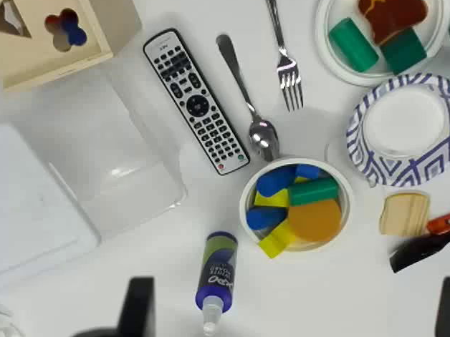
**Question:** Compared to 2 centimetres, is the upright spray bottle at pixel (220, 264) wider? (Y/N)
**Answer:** Y

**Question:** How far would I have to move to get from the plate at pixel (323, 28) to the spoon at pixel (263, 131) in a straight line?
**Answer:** 14.7 centimetres

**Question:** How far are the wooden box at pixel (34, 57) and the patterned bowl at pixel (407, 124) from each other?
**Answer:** 46.6 centimetres

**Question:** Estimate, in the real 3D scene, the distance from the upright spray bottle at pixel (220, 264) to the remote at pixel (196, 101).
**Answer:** 22.3 centimetres

